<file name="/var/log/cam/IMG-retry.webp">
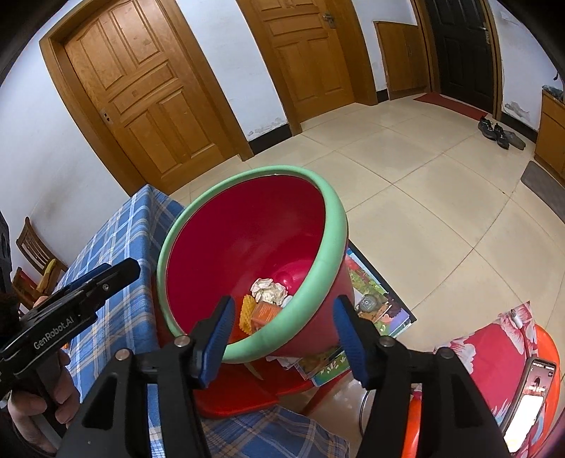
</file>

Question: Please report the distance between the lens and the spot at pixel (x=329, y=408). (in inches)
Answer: Approximately 18.4 in

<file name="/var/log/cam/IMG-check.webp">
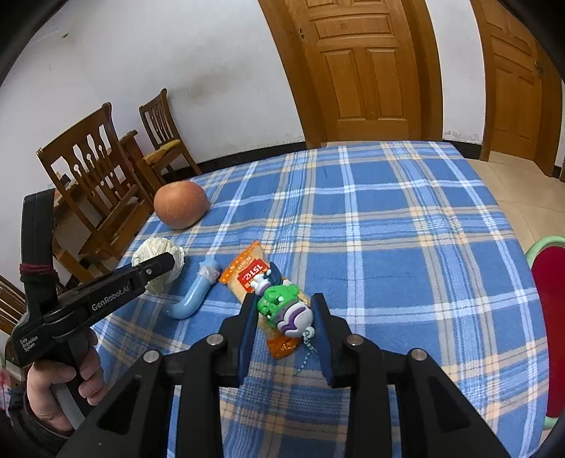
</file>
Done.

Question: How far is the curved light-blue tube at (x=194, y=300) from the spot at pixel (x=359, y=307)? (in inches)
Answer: Approximately 5.5 in

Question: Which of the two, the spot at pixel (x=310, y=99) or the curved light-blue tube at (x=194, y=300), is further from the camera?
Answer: The spot at pixel (x=310, y=99)

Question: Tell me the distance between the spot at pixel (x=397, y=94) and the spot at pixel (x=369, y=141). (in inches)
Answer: Approximately 18.1 in

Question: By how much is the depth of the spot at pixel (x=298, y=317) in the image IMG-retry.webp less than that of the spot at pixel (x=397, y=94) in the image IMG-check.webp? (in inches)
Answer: 36.9 in

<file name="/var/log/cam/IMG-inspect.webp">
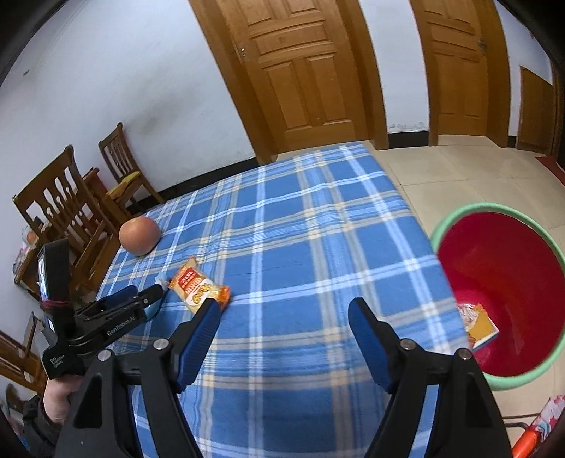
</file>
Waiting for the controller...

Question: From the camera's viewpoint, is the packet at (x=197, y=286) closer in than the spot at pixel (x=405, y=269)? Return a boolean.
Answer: False

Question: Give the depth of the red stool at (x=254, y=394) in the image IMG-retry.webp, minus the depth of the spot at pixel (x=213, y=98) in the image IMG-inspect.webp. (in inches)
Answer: -36.0 in

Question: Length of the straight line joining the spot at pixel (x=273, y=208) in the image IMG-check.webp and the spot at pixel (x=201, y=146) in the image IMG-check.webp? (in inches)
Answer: Approximately 68.3 in

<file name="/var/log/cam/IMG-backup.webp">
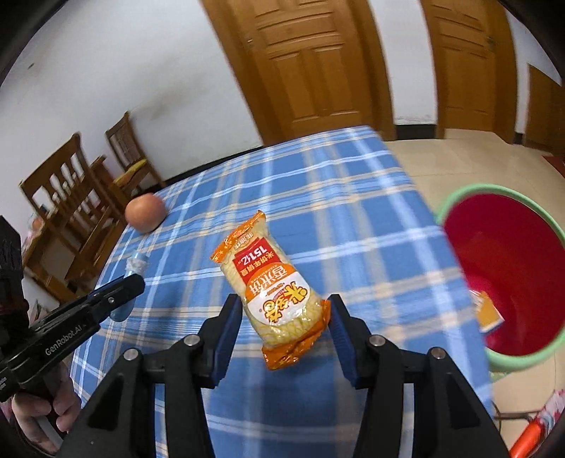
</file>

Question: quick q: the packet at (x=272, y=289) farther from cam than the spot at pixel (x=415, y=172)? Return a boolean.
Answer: False

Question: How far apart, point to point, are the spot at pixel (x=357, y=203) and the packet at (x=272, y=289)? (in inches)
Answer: Approximately 6.0 in

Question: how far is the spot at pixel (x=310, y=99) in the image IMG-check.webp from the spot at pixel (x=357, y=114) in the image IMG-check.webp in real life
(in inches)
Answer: Approximately 14.5 in

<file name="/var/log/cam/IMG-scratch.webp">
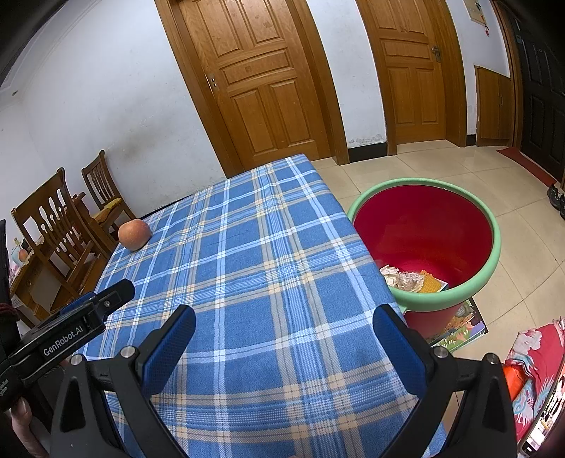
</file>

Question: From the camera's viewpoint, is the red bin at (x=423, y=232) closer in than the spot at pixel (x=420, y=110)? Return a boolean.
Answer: True

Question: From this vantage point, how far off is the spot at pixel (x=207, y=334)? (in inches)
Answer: Approximately 8.3 in

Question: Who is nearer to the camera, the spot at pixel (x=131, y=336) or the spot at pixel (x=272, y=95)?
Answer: The spot at pixel (x=131, y=336)

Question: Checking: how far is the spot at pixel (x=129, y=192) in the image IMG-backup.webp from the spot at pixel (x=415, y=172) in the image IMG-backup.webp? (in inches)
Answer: Approximately 75.6 in

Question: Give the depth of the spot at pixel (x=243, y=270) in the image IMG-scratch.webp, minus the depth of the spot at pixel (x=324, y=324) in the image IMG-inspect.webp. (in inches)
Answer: 3.8 in

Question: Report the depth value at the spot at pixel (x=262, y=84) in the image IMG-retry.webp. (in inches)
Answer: Approximately 47.7 in

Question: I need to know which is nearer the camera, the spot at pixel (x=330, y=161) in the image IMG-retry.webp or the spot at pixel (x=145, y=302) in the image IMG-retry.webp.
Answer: The spot at pixel (x=145, y=302) in the image IMG-retry.webp

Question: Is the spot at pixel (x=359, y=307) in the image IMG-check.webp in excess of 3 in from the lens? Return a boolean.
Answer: True

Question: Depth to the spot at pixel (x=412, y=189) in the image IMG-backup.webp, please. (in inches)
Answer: Approximately 8.1 in

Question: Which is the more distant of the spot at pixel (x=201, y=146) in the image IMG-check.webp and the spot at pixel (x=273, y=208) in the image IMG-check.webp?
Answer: The spot at pixel (x=201, y=146) in the image IMG-check.webp

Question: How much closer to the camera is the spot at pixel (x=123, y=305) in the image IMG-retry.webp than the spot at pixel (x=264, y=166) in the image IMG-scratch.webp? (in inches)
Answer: 11.7 in

